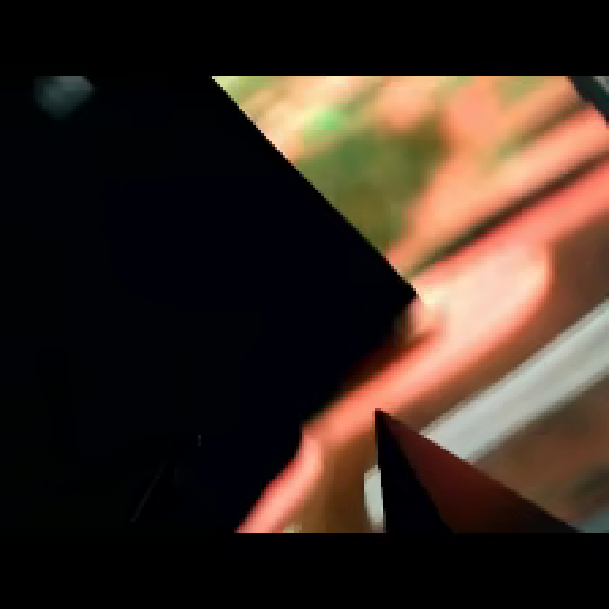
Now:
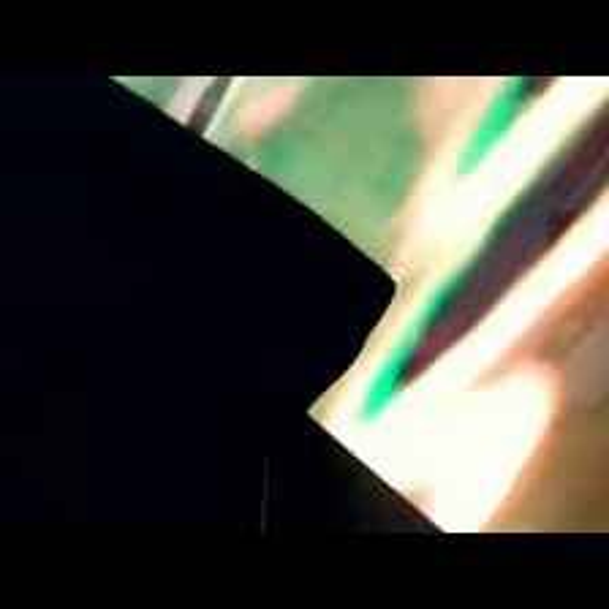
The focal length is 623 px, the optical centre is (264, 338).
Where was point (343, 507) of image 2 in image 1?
on the gripper
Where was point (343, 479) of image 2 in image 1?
on the gripper
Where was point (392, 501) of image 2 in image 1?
on the gripper
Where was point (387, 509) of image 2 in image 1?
on the gripper
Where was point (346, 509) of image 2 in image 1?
on the gripper
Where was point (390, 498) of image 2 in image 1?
on the gripper
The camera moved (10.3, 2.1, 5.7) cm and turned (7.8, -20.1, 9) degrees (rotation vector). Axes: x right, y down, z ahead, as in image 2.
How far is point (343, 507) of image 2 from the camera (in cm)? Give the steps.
In image 1: it moves with the camera, so can't triangulate
Depth by eye ~ 11.2 cm
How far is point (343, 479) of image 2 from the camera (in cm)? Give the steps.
In image 1: it moves with the camera, so can't triangulate
Depth by eye ~ 12.3 cm
